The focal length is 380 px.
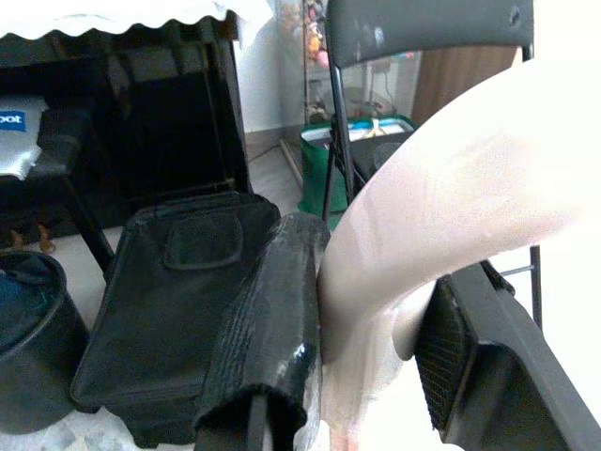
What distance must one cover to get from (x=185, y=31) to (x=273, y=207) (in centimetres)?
42.4

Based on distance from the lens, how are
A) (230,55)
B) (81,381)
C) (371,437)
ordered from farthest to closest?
(230,55) → (81,381) → (371,437)

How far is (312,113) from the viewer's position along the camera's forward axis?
48.41 inches

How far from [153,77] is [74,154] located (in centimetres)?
29.4

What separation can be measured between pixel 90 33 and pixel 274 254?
0.70m

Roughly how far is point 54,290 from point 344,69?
689 millimetres

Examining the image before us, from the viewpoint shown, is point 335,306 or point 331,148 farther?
point 331,148

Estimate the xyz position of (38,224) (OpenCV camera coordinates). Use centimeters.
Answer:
(-76.2, 2.3, 109.9)

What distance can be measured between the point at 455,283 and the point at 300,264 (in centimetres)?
2.7

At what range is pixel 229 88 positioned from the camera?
84.0 cm

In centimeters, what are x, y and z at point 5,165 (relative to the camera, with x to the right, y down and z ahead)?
(-49.4, -8.4, 63.4)

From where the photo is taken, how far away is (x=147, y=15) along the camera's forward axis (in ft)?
2.02

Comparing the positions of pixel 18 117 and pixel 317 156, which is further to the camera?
pixel 317 156

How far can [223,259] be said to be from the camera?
2.662ft

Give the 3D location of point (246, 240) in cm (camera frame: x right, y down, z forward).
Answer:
(-12.0, 5.2, 85.1)

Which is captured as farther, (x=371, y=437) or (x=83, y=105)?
(x=83, y=105)

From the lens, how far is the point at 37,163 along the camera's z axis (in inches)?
26.59

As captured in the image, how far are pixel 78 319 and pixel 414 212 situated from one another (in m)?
0.90

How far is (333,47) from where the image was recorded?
686 mm

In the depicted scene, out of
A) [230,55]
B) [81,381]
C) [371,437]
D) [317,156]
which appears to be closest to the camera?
[371,437]

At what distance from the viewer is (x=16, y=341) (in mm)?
647

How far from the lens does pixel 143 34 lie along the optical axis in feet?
2.09

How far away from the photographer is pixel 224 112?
88.0 cm
